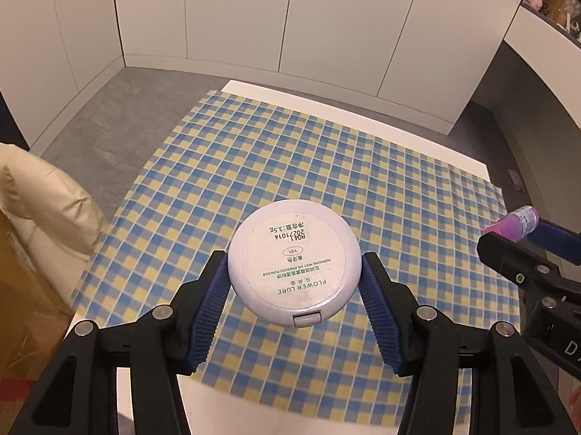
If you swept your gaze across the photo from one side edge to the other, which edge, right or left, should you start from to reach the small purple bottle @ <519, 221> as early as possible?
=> right
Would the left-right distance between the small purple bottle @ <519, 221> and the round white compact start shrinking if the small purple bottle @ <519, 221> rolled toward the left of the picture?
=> yes
